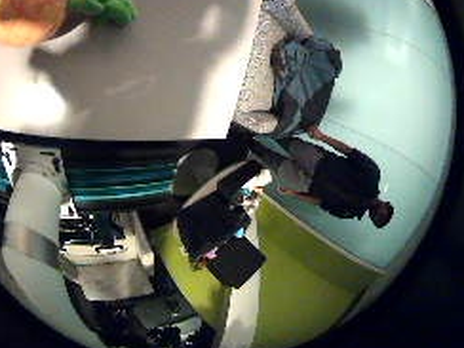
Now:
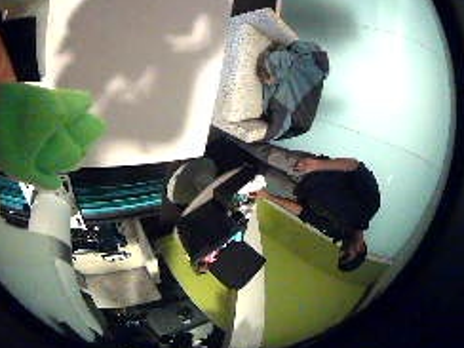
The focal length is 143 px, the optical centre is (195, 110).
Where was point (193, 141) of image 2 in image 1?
[214, 120]
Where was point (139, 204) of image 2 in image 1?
[142, 193]
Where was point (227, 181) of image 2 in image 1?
[232, 174]
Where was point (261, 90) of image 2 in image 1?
[273, 81]
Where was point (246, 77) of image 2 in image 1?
[259, 66]
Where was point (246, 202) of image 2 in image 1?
[249, 197]
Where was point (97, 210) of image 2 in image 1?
[93, 197]
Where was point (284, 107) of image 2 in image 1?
[295, 102]
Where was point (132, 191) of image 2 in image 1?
[135, 177]
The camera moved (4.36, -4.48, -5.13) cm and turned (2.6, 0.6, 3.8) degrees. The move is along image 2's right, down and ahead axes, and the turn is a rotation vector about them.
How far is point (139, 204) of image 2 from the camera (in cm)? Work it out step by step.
Match in image 1: (142, 193)
Lens distortion: too large to triangulate
Depth: about 34.2 cm
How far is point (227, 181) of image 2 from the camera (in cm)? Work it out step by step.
Match in image 1: (232, 174)
Lens distortion: too large to triangulate
Depth: about 94.2 cm
